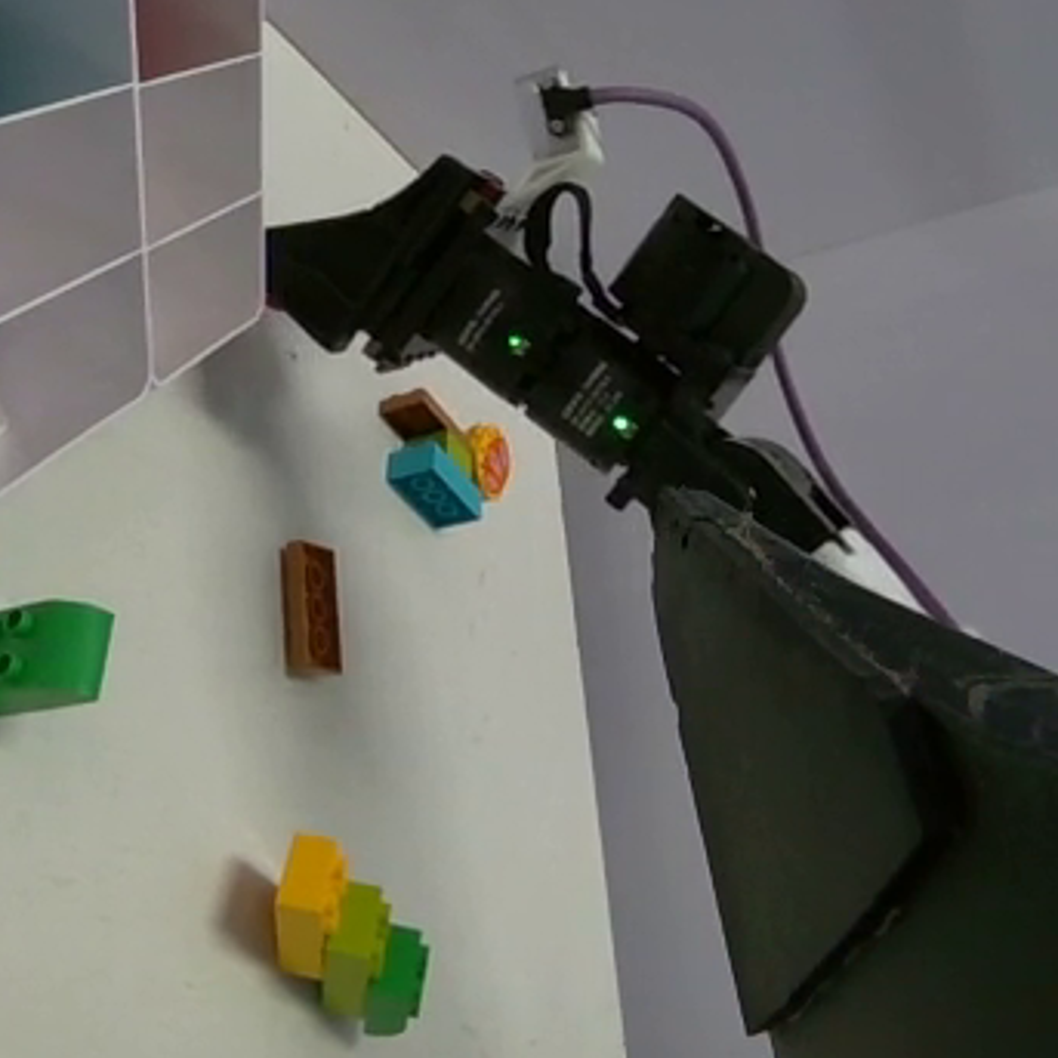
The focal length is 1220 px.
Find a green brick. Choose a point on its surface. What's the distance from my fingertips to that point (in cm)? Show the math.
Where the fingertips would meet: pixel (312, 515), depth ~ 14.9 cm
Green brick: pixel (41, 652), depth ~ 40.4 cm
Ahead = object depth - fingertip depth = 40.4 - 14.9 = 25.5 cm
Right of the fingertips ~ -10.0 cm
Down from the fingertips ~ 7.5 cm
Straight-line distance = sqrt(ahead**2 + right**2 + down**2) = sqrt(25.5**2 + (-10.0)**2 + 7.5**2) = 28.4 cm
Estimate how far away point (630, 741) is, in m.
0.939
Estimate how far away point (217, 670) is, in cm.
53.6
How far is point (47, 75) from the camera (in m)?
0.396
